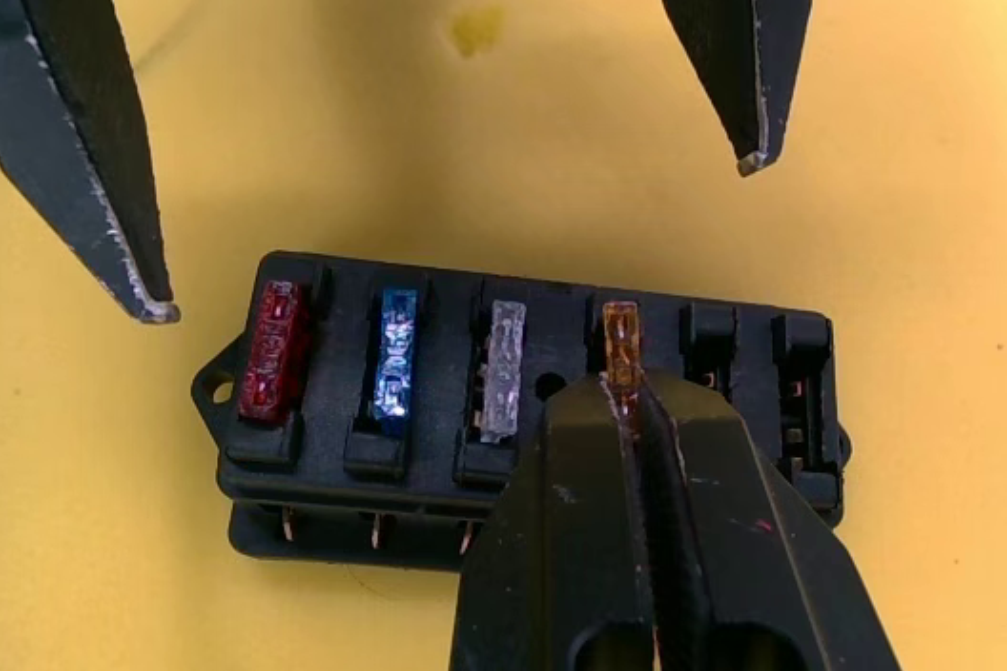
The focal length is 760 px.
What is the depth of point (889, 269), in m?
0.149
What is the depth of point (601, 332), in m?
0.118
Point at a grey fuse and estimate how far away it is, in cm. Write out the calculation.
Location: (504, 382)
Edge pixels: (498, 441), (507, 302)
Size in the image = sqrt((507 - 498)**2 + (441 - 302)**2) = 139 px
True size ~ 2.1 cm
Depth = focal length * true size / size in the image = 760 * 2.1 / 139 = 11.5 cm
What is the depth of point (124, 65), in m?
0.096
